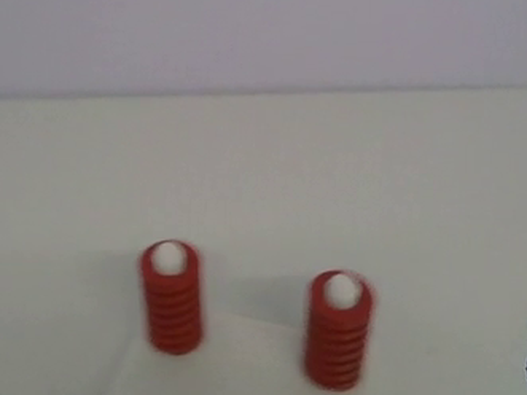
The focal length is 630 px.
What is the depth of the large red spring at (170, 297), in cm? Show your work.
Actual size ≈ 2.6 cm
Endpoints: (143, 299), (199, 296)
Size in pixels = √((199 − 143)² + (299 − 296)²) = 56 px
Distance from the camera = focal length × actual size ÷ size in pixels = 630 × 2.6 ÷ 56 = 29.2 cm
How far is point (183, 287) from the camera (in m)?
0.28
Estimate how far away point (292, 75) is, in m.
0.55
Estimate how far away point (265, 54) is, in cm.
53.7
